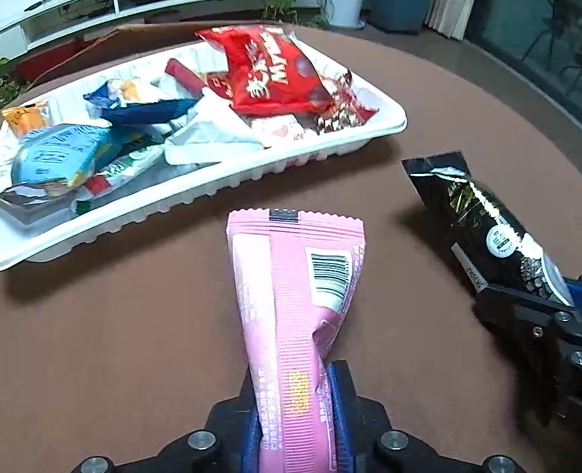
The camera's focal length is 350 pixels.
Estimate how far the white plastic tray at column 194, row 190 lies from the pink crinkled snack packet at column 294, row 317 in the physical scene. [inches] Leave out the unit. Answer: 4.1
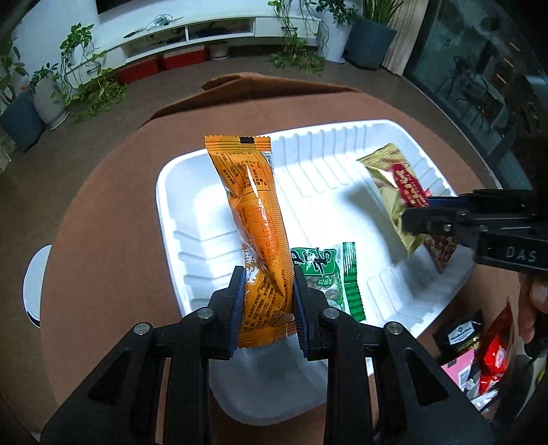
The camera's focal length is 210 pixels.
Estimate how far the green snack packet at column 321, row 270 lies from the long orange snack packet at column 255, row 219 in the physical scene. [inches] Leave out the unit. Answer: 2.5
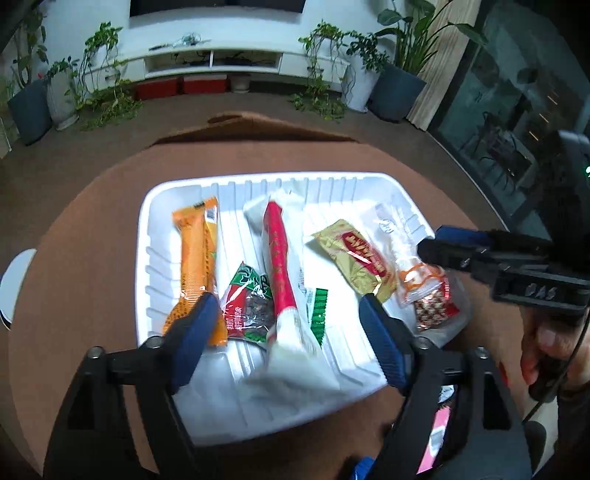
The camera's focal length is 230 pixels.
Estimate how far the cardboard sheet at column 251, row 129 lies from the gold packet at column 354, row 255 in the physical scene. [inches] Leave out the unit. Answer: 8.2
